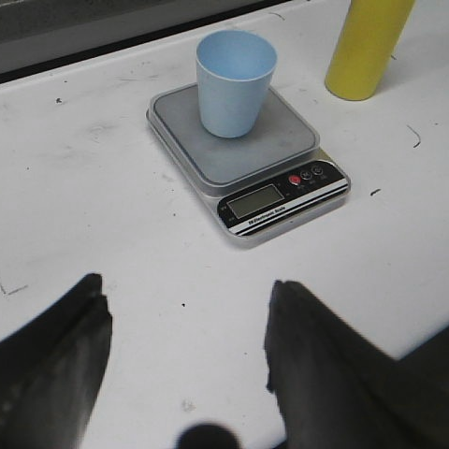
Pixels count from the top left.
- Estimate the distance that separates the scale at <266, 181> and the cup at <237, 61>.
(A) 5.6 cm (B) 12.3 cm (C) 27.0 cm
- B
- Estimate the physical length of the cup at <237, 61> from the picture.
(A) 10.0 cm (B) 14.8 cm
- A
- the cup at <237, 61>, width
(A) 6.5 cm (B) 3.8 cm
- A
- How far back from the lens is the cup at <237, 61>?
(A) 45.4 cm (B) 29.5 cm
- A
